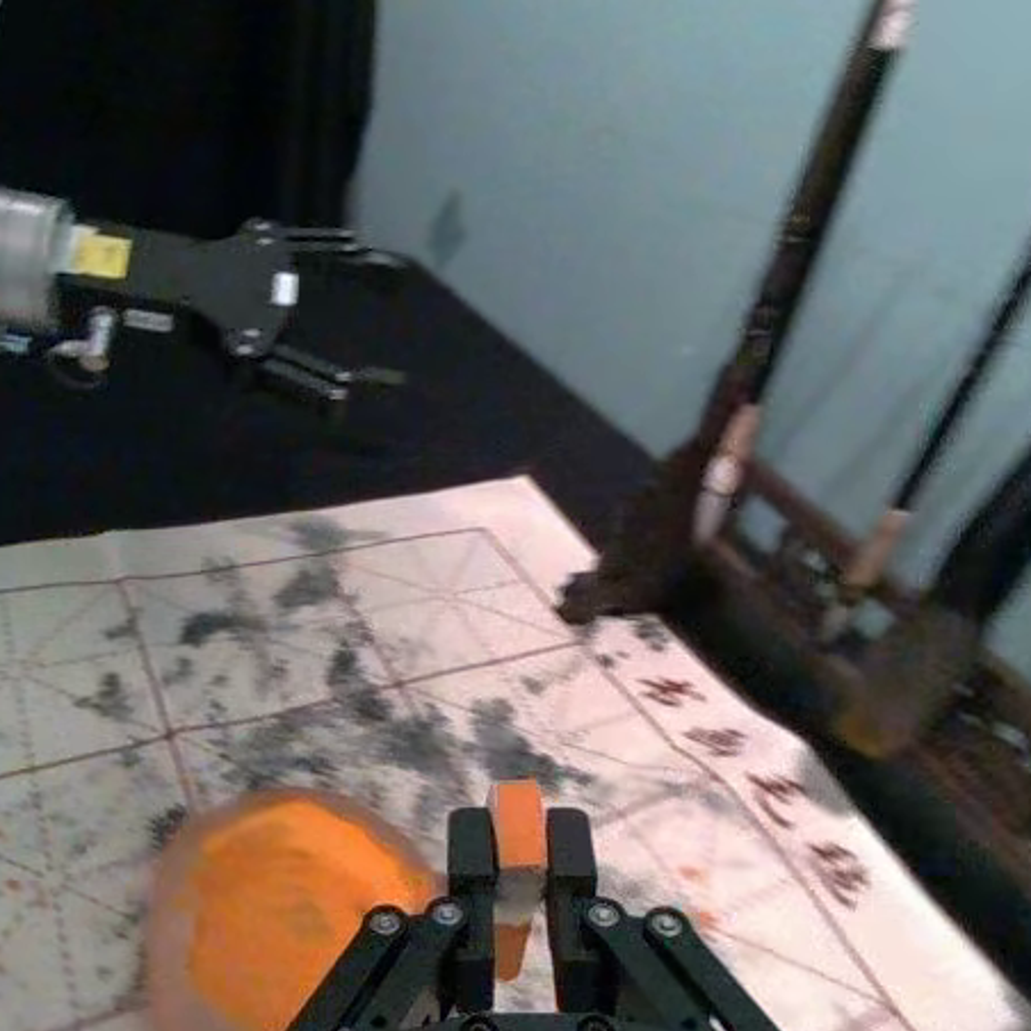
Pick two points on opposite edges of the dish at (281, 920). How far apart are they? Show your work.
Real size ≈ 8.9 cm
Edge pixels: (148, 1007), (363, 810)
Size in pixels = sqrt((363 - 148)^2 + (1007 - 810)^2) = 292 px
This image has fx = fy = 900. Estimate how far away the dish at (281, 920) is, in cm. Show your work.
Distance = focal length * real size / size in pixels = 900 * 8.9 / 292 = 27.4 cm
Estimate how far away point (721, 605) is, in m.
0.482
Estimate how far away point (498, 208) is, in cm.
74.2
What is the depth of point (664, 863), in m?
0.331
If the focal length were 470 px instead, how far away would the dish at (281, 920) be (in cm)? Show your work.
Distance = focal length * real size / size in pixels = 470 * 8.9 / 292 = 14.3 cm
